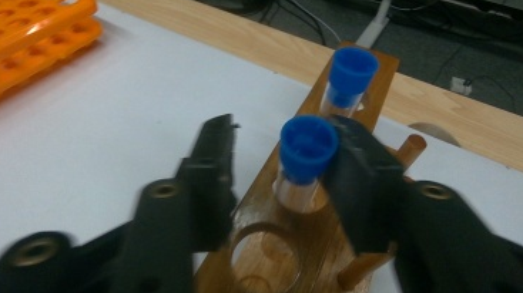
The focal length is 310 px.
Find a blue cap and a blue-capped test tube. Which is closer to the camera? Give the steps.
Blue cap: pixel (308, 135), depth ≈ 8.0 cm
Blue-capped test tube: pixel (355, 64), depth ≈ 11.4 cm
Comparison: 8.0 < 11.4
Closer: blue cap
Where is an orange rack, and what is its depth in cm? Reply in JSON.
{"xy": [22, 22], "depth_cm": 25.2}
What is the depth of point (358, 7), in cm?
165.3
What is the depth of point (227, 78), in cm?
28.7
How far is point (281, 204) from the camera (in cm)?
11.3
